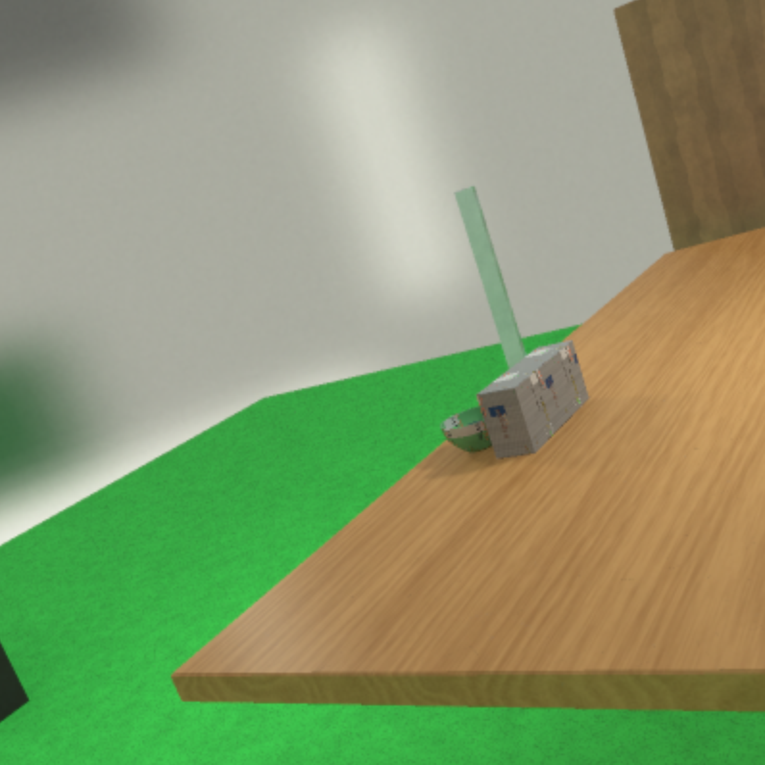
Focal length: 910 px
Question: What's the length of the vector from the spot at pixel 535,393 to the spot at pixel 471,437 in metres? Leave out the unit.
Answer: 0.097

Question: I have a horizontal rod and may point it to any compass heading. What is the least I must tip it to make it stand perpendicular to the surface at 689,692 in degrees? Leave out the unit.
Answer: 0

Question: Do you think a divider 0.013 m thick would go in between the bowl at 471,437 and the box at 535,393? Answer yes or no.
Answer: no

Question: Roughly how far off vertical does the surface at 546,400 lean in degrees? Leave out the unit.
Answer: 0

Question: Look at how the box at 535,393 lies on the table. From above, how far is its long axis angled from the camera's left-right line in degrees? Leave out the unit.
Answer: 57

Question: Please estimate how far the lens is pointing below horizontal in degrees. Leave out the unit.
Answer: 10

